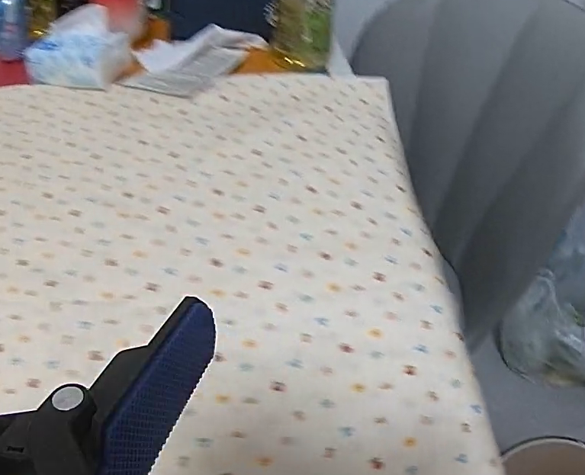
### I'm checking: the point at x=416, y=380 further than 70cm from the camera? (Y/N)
N

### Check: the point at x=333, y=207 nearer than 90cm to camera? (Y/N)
Y

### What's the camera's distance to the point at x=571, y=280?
111.4cm

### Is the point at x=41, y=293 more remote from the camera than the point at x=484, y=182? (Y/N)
N

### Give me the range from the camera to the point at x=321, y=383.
30.2cm

